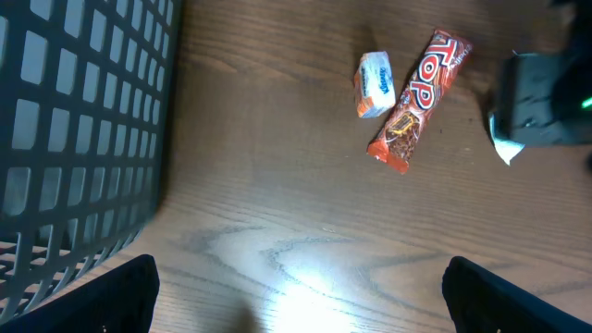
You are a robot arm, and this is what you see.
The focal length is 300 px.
Operator: Would moving the gripper 40 cm in its pointing direction leave it still before the red candy bar near (391, 147)?
A) No B) Yes
Robot: A)
Operator: Relative to my fingertips, how far to the side is the red candy bar near (391, 147)?
A) 10.5 cm to the left B) 10.5 cm to the right
Robot: B)
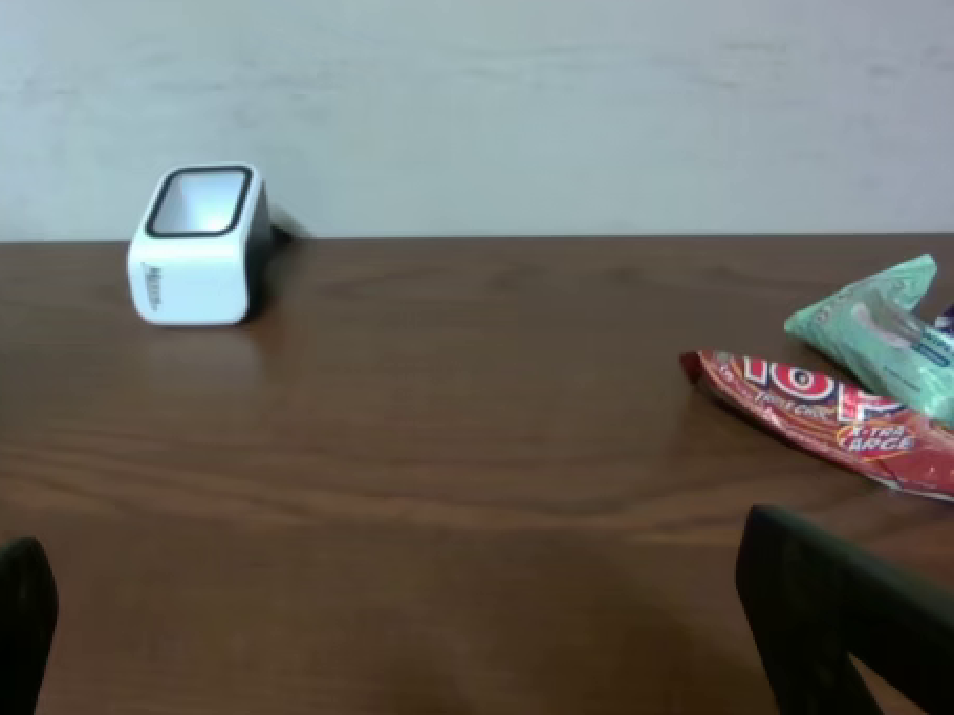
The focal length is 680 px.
Operator: Would moving the gripper 10 cm in its pointing direction leave it still before the green packet near (936, 370)?
A) No B) Yes
Robot: B)
Operator: Relative to my fingertips, how far to the side is the green packet near (936, 370)?
A) 28.5 cm to the right B) 28.5 cm to the left
Robot: A)
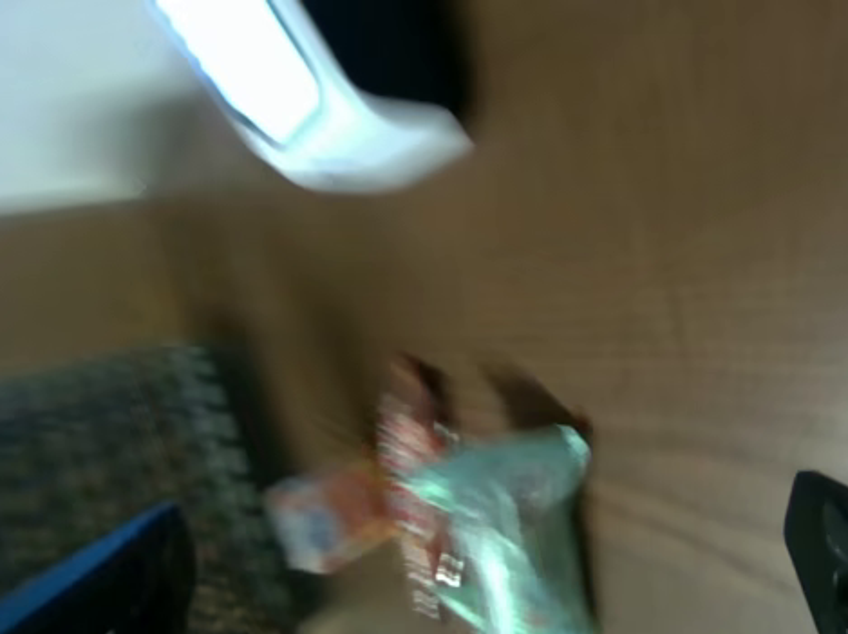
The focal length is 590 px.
Operator: Would moving the gripper 20 cm in its pointing direction leave it still before the green packet near (503, 486)?
A) No B) Yes
Robot: A)
Operator: Relative to my fingertips, how far to the side is the green packet near (503, 486)?
Robot: 1.2 cm to the right
